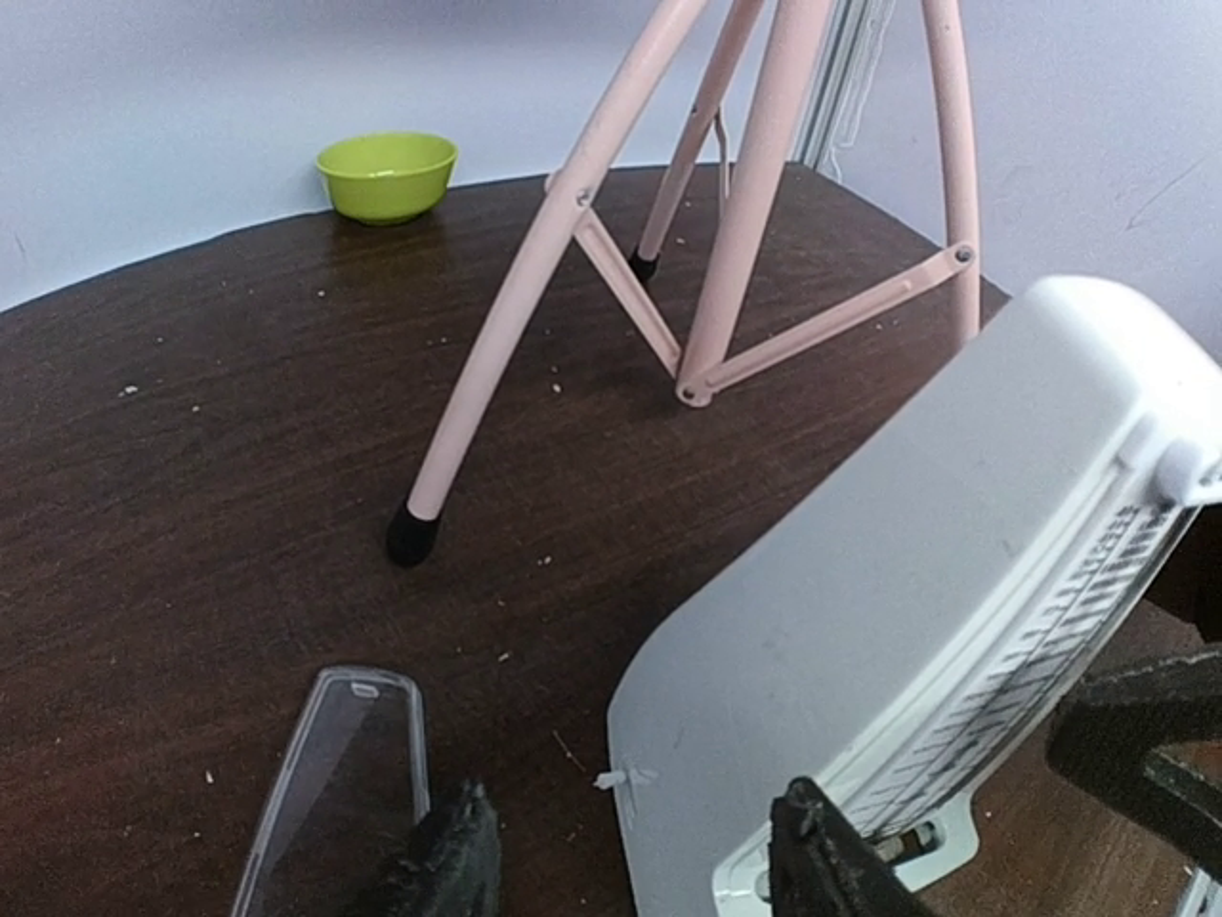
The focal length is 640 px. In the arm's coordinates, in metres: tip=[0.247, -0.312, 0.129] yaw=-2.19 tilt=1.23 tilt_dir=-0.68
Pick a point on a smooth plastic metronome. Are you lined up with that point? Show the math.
Smooth plastic metronome: at (898, 633)
Where the gripper would land if lowered vertically: (567, 904)
Gap right in the image: about 0.035 m
Gap up in the image: about 0.018 m
Image right, in the arm's axes = (cos(yaw), sin(yaw)) = (cos(-2.19), sin(-2.19)) = (-0.580, -0.814)
Image up, in the arm's axes = (-sin(yaw), cos(yaw)) = (0.814, -0.580)
Move = gap right * image right + gap up * image up = 0.035 * (-0.580, -0.814) + 0.018 * (0.814, -0.580) = (-0.006, -0.039) m
Goal = tip + move = (0.247, -0.312) + (-0.006, -0.039) = (0.241, -0.351) m
Length of the move = sqrt((-0.006)^2 + (-0.039)^2) = 0.039 m
Lined up (within 0.02 m)? 0.039 >= 0.02, so no
